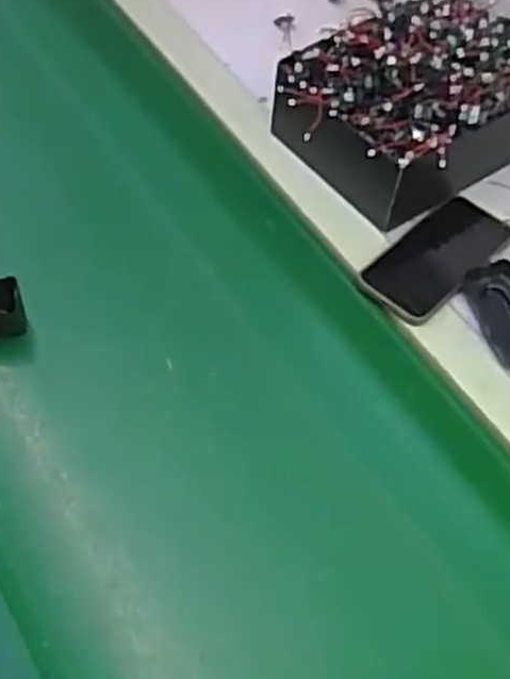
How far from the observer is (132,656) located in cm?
56.8

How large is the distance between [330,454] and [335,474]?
0.057ft

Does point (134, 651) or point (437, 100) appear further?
point (437, 100)

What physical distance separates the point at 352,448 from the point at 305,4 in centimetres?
60.9

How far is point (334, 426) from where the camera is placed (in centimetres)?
68.8

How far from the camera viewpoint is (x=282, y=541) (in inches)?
24.94

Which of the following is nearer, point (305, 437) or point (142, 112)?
point (305, 437)

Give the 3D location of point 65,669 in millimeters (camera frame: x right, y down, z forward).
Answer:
(-132, 229, 560)

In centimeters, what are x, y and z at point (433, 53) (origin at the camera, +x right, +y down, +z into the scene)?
(16.7, -26.7, 79.5)

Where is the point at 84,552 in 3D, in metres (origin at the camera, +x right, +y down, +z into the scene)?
(-0.128, 0.161, 0.614)

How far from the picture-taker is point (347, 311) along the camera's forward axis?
29.66 inches

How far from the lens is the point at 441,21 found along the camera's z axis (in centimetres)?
83.8

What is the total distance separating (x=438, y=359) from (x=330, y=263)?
0.454 feet

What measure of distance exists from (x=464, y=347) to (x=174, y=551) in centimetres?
30.9

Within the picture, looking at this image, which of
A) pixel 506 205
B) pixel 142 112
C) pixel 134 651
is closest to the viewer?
pixel 134 651

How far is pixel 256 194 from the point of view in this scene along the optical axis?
837 millimetres

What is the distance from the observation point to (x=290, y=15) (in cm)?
100.2

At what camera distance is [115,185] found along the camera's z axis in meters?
0.922

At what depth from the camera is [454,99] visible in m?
0.788

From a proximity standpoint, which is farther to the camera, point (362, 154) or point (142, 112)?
point (142, 112)

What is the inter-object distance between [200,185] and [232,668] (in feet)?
1.612

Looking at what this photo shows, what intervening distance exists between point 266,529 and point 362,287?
9.78 inches

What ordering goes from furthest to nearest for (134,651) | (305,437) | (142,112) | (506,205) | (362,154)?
(142,112) > (506,205) > (362,154) > (305,437) > (134,651)
